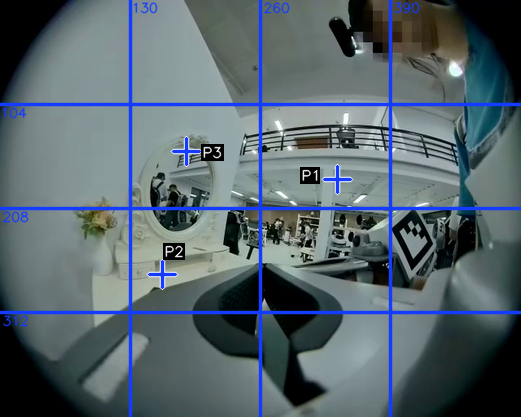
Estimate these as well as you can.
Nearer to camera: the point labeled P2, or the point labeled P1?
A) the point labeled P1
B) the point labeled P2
B)
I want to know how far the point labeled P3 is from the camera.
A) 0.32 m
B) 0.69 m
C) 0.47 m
B)
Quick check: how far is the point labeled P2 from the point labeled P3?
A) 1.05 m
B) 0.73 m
B)
